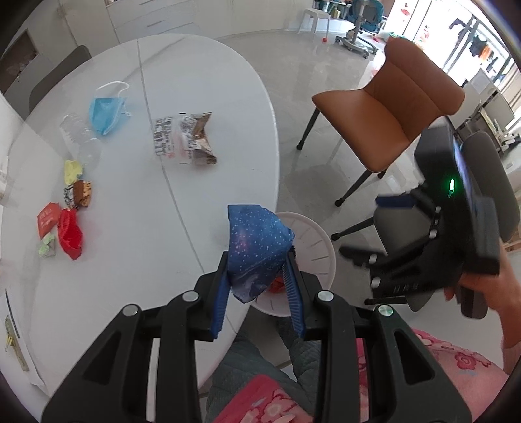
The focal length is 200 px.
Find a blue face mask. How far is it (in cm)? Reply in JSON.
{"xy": [105, 110], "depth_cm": 26.6}
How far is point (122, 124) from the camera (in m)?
0.305
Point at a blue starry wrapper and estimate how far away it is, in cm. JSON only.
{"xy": [261, 241], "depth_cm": 10.2}
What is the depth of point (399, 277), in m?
0.118
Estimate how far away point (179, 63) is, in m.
0.370
